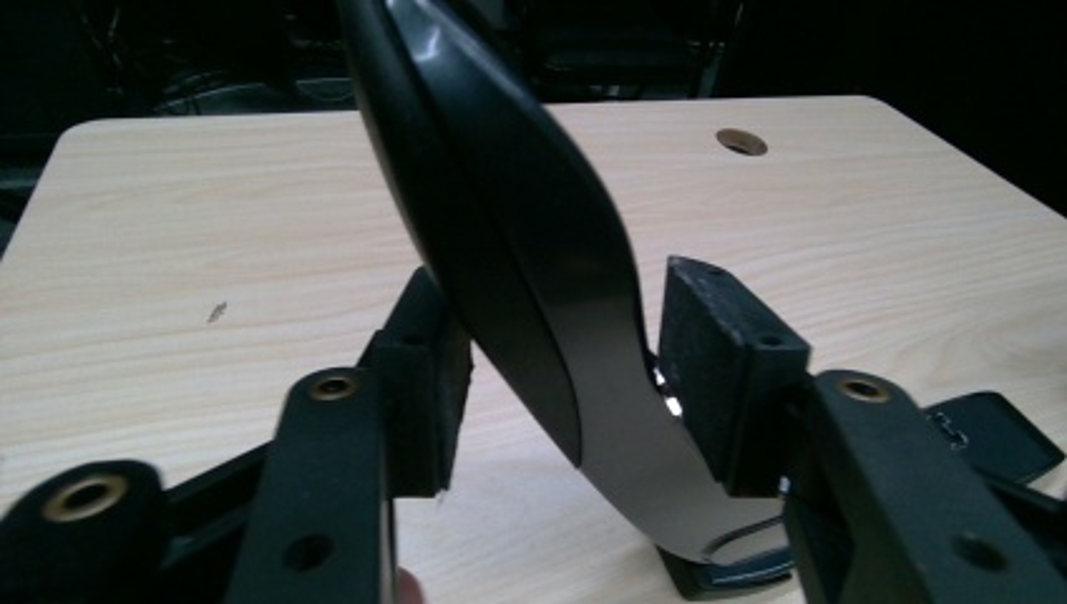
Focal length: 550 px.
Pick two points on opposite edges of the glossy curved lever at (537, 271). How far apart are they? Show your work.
Actual size ≈ 2.6 cm
Edge pixels: (461, 317), (621, 222)
Apparent size = sqrt((621 - 461)^2 + (317 - 222)^2) = 186 px
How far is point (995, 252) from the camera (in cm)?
44.1
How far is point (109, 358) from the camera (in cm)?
26.7
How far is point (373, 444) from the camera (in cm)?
6.3
